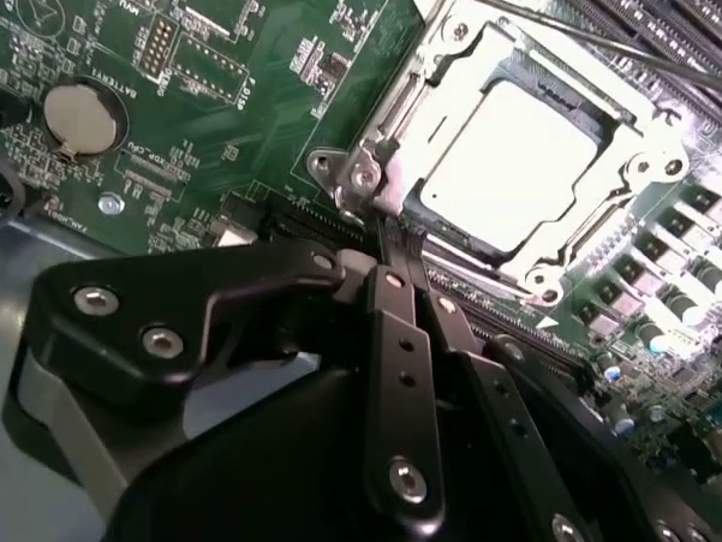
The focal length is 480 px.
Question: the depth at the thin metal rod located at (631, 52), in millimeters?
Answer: Estimated at 128 mm.

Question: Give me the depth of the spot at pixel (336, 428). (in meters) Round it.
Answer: 0.08 m, roughly.

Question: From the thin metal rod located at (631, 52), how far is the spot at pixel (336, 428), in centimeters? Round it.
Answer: Around 13 cm, point to point.

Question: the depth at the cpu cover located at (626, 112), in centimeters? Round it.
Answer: Roughly 14 cm.

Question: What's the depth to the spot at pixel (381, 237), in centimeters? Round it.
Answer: 14 cm or so.

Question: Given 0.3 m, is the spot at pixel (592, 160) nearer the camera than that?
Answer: yes

